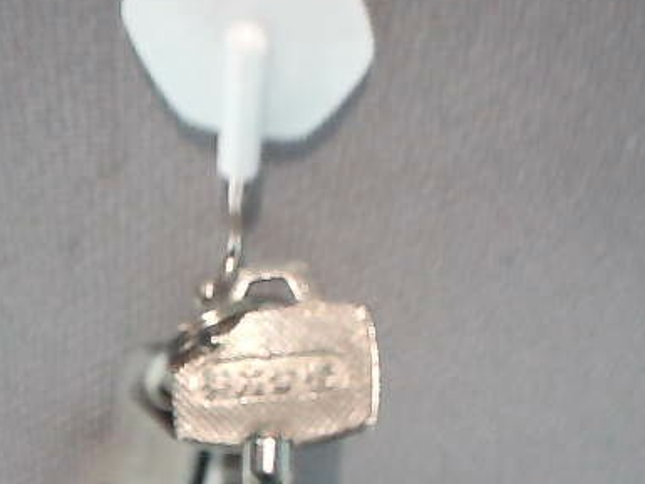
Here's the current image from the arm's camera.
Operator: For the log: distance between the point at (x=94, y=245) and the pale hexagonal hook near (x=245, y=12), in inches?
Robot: 2.0 inches
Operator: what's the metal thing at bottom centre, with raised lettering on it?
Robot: a key
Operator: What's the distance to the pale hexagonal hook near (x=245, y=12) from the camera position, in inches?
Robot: 3.9 inches
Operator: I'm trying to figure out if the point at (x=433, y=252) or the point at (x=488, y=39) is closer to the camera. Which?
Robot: the point at (x=488, y=39)
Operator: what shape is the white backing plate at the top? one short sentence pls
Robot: The plate is a hexagon with rounded corners, cut off by the top of the picture.
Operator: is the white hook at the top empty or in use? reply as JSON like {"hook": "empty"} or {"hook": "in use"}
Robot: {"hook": "in use"}
